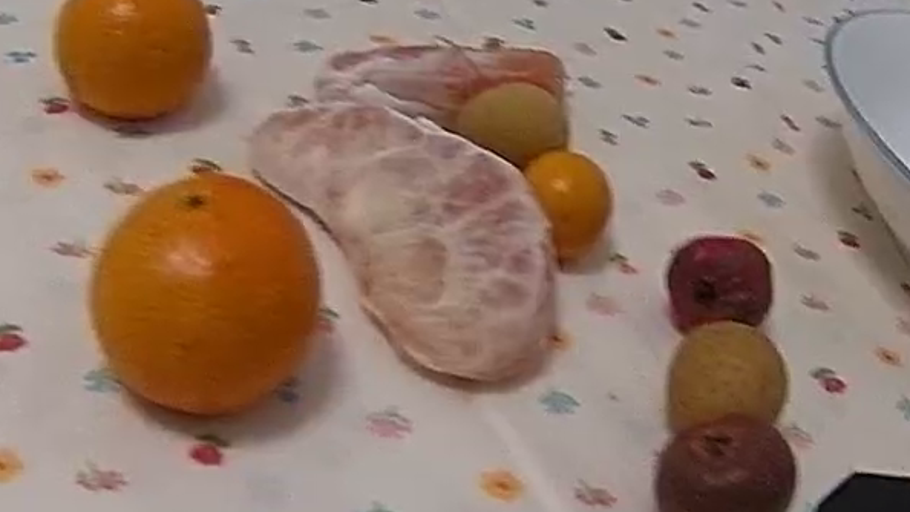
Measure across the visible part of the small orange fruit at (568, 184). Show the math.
Physical size ≈ 2.5 cm
Endpoints: (554, 149), (594, 248)
Size in pixels = √((594 − 554)² + (248 − 149)²) = 107 px
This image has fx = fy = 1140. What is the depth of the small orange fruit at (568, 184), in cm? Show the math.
Distance from the camera = focal length × physical size / size in pixels = 1140 × 2.5 / 107 = 26.6 cm
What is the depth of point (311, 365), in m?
0.216
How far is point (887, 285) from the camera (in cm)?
29.9
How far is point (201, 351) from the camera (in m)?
0.183
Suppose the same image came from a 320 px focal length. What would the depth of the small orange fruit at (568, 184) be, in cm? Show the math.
Distance from the camera = focal length × physical size / size in pixels = 320 × 2.5 / 107 = 7.5 cm
